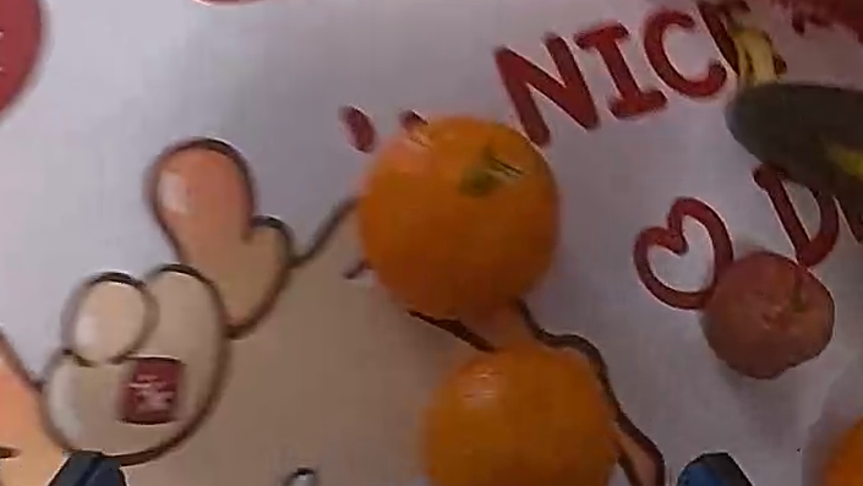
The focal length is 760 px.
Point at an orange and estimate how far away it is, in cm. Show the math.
Pixel: (459, 200)
Endpoints: (458, 116), (458, 320)
Span in pixels = 320 - 116 = 204 px
Real span ≈ 4.2 cm
Distance from the camera = focal length · real span / span in pixels = 760 · 4.2 / 204 = 15.6 cm
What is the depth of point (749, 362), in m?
0.16
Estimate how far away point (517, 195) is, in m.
0.15
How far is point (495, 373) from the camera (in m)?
0.14
